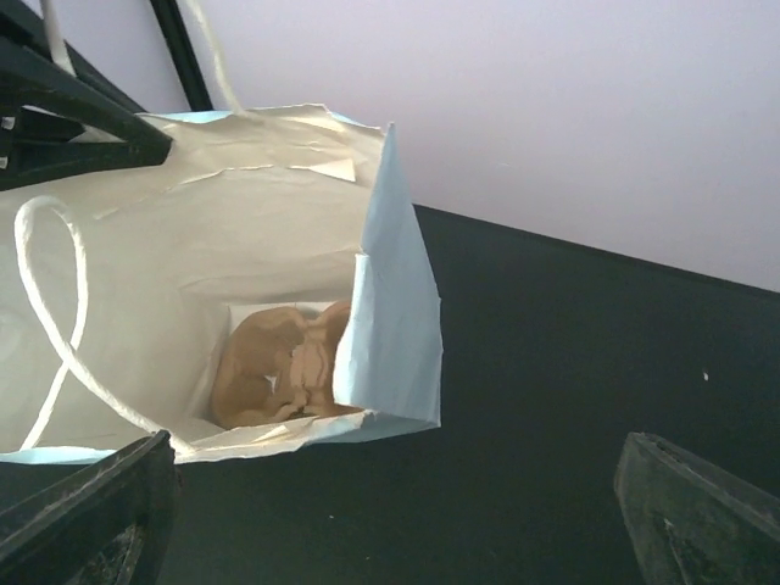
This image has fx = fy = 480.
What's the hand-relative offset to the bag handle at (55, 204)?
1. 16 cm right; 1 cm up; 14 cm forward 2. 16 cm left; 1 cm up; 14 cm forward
2
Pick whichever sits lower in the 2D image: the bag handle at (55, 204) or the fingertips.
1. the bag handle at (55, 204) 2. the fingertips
2
